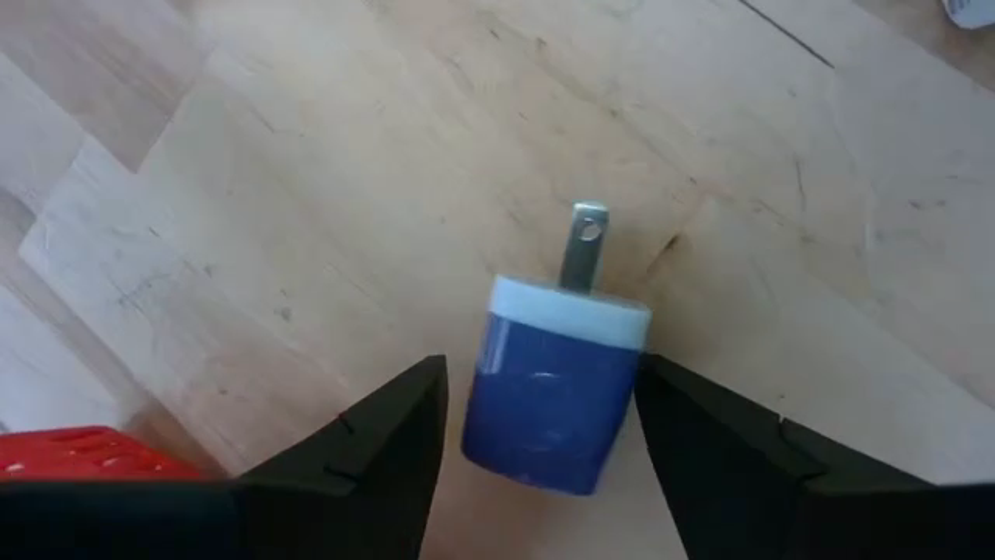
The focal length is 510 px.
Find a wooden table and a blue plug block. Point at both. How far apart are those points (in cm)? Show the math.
Wooden table: pixel (282, 204), depth ≈ 12.6 cm
Blue plug block: pixel (552, 381), depth ≈ 9.0 cm
Gap in the image plane ≈ 7.4 cm
Depth gap = 12.6 - 9.0 = 3.6 cm
Straight-line distance = √(gap in the image plane² + depth gap²) = √(7.4² + 3.6²) = 8.2 cm
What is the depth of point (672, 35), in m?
0.10
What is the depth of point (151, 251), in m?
0.14
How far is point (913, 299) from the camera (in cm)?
9.5
